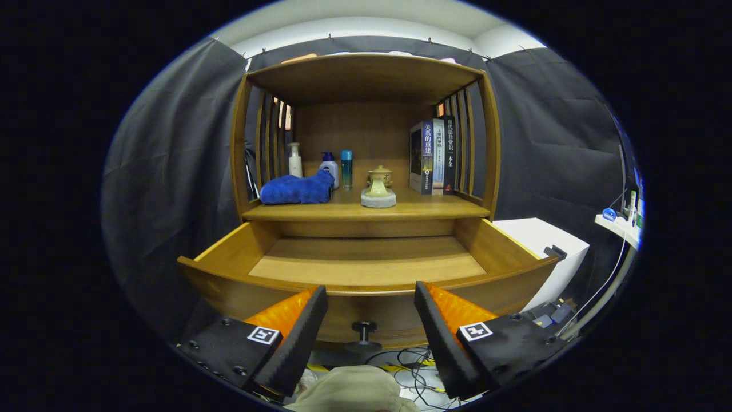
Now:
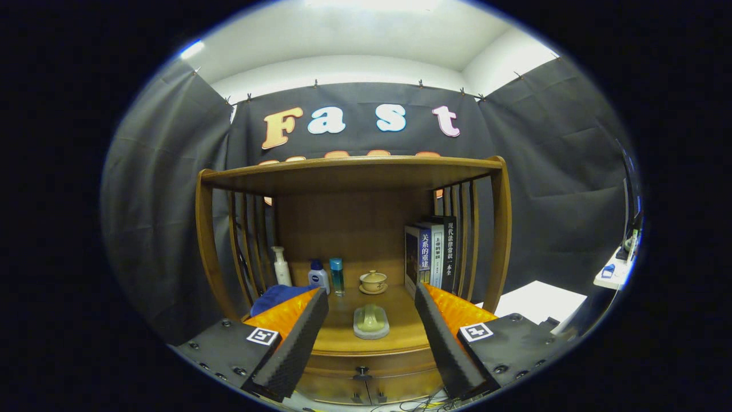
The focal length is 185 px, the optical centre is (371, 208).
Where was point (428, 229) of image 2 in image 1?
[430, 121]
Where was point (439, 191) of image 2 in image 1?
[441, 105]
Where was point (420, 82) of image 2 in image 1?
[429, 39]
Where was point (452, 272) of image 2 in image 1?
[453, 165]
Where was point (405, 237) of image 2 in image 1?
[410, 138]
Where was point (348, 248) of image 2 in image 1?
[358, 148]
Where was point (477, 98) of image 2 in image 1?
[484, 58]
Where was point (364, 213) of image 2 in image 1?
[374, 118]
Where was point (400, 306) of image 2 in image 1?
[405, 194]
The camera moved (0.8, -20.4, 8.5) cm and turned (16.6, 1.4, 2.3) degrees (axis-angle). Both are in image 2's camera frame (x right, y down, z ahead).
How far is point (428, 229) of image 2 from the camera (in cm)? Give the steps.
Same point in image 1: (430, 121)
Lens distortion: too large to triangulate
Depth ≈ 42.5 cm
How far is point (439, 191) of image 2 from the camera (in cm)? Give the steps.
Same point in image 1: (441, 105)
Lens distortion: too large to triangulate
Depth ≈ 56.0 cm
